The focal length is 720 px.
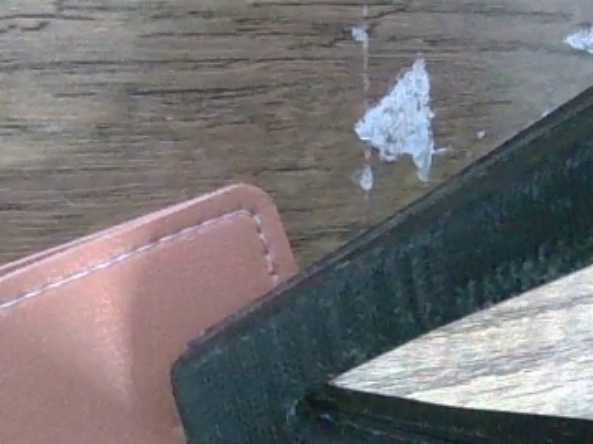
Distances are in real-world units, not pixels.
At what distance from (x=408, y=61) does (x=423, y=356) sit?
5.0cm

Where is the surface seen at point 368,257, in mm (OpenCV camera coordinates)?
(7, 4, 70)

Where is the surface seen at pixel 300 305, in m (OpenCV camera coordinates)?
(0.000, 0.009, 0.074)

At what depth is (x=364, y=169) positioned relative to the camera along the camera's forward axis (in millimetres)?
119

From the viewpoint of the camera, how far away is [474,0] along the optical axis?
12.6cm

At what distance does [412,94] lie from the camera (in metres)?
0.122

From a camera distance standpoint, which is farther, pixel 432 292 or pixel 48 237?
pixel 48 237

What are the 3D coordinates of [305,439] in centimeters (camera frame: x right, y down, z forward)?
(0.1, 2.4, 7.7)

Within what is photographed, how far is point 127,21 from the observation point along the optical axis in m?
0.100

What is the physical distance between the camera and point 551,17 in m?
0.133

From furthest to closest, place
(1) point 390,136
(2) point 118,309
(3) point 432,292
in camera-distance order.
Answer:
(1) point 390,136
(2) point 118,309
(3) point 432,292

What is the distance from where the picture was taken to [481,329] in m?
0.132

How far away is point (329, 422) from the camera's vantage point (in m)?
0.085

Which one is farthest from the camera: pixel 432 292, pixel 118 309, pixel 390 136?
pixel 390 136

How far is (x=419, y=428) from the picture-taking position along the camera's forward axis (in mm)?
86

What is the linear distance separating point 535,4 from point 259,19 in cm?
5.2

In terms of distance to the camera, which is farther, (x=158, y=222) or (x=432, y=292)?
(x=158, y=222)

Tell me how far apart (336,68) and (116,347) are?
0.056 meters

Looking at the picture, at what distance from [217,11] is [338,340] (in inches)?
2.20

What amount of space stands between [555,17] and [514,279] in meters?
0.086

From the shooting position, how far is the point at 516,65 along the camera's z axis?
13.1cm
